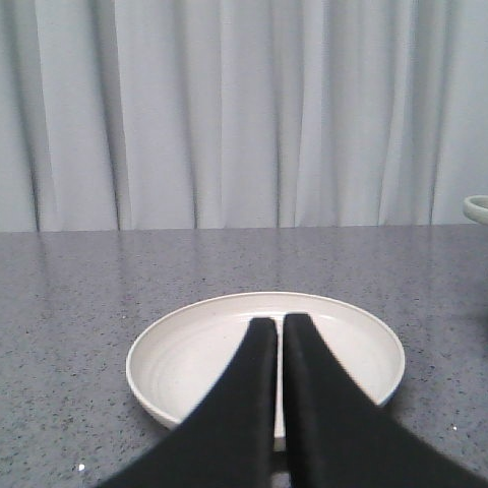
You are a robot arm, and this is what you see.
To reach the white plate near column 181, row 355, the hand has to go left.
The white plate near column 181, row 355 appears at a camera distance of 38.7 centimetres.
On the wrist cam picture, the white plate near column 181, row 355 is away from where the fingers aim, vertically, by 16.5 centimetres down.
